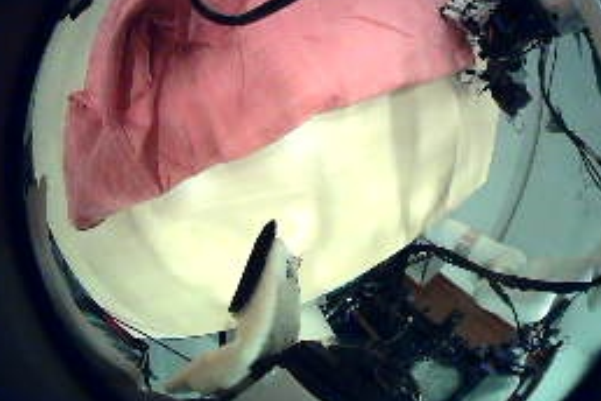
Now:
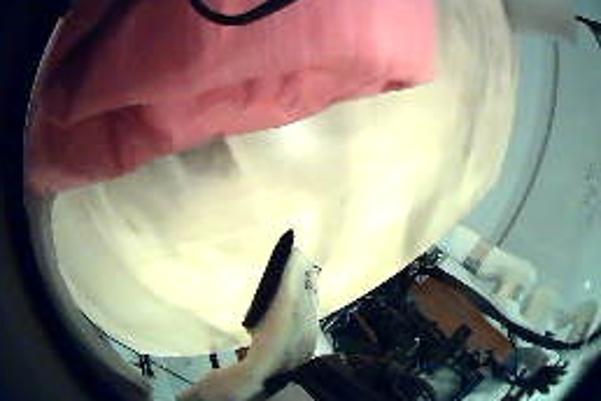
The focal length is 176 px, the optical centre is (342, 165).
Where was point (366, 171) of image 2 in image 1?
[353, 155]
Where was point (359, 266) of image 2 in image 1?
[352, 243]
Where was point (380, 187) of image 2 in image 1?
[365, 170]
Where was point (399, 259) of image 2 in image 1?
[387, 247]
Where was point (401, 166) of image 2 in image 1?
[381, 154]
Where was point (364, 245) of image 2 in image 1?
[355, 221]
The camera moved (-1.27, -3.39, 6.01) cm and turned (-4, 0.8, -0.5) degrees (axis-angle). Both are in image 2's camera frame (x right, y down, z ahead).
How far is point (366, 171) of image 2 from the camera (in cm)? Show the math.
Match in image 1: (353, 155)
Lens distortion: small
With the camera's turn undone = (353, 155) rotated by (4, -0.8, 0.5) degrees = (351, 143)
Disparity in y = 143 − 171 = -28 px
Pixels from centre = 143 − 165 = -22 px
Depth = (focal length × move down − pixels from centre × move ahead) ÷ disparity = (176 × (-3.39) − (-22) × 6.01) ÷ (-28) = (-596.64 − (-132.22)) ÷ (-28) = -464.42 ÷ (-28) = 16.6 cm
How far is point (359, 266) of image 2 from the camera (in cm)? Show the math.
Match in image 1: (352, 243)
Lens distortion: too large to triangulate
Depth by eye ≈ 22.9 cm
